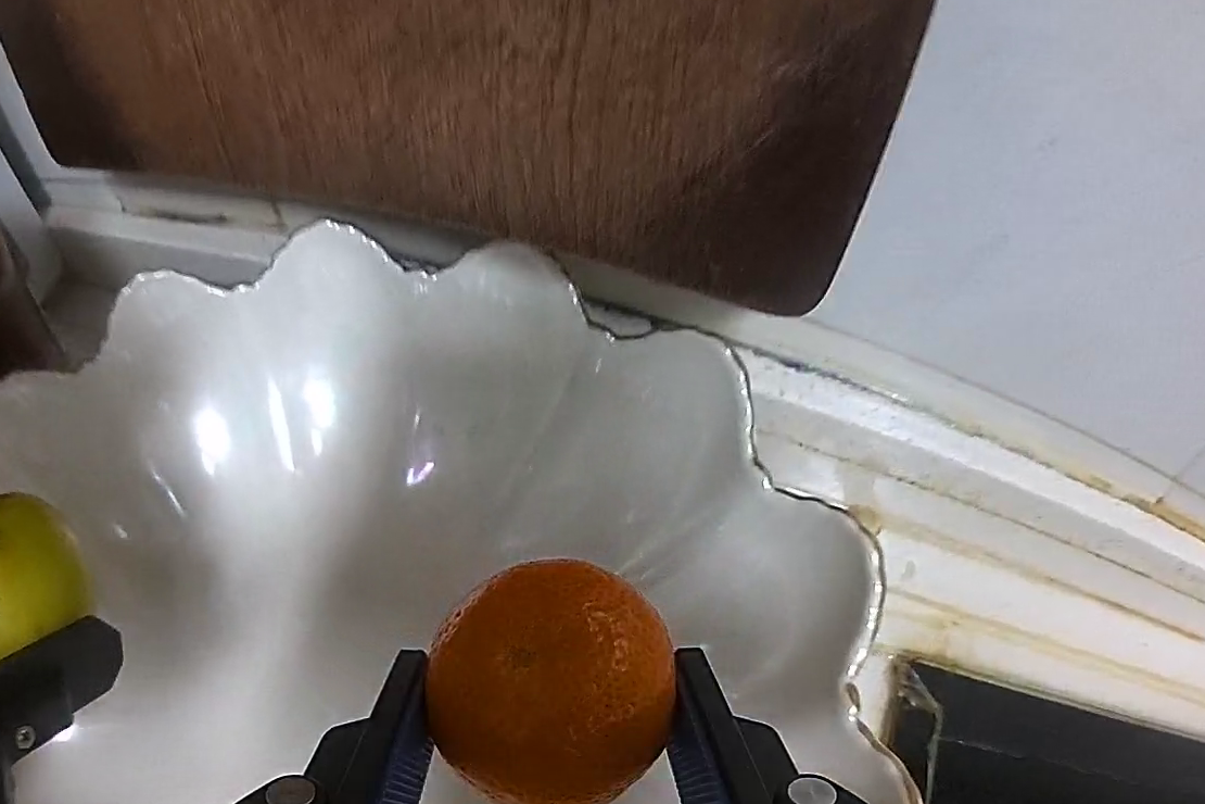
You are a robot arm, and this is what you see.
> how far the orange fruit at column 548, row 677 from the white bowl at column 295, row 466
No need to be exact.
6 inches
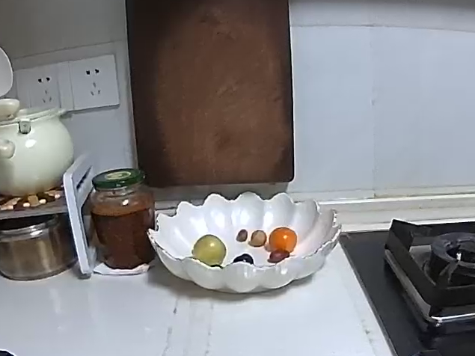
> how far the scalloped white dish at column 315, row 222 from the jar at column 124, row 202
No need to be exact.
12 inches
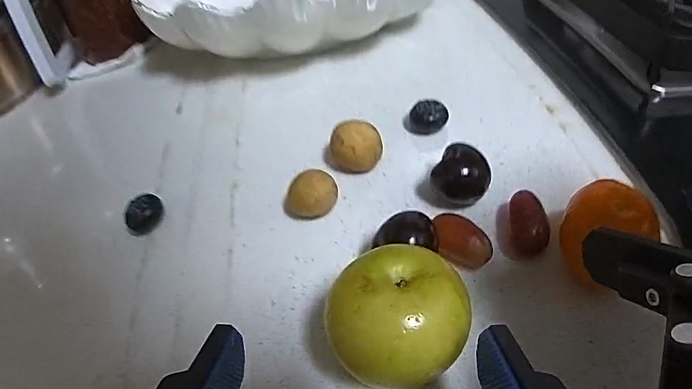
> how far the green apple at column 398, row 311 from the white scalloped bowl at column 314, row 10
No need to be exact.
8 inches
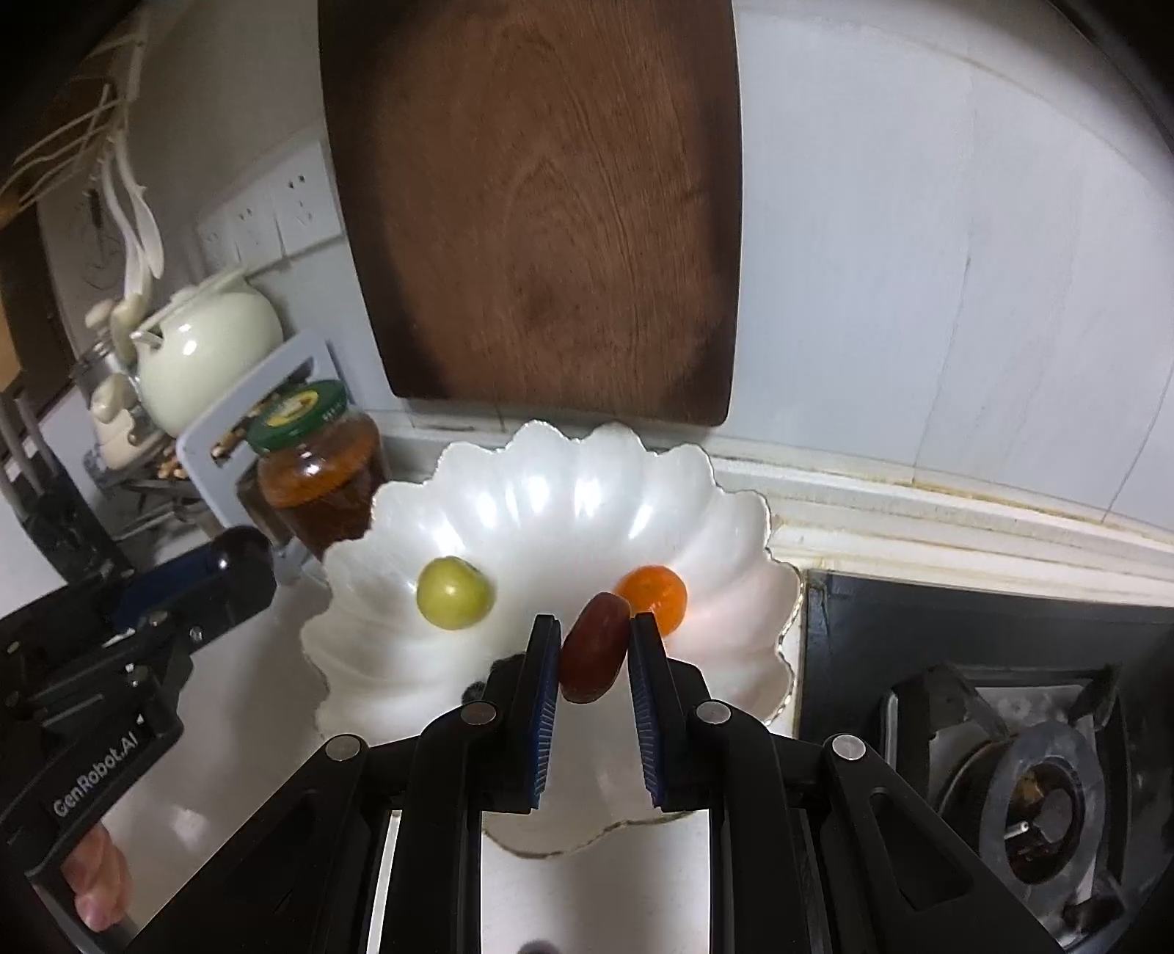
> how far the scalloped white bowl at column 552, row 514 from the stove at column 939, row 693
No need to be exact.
11 inches
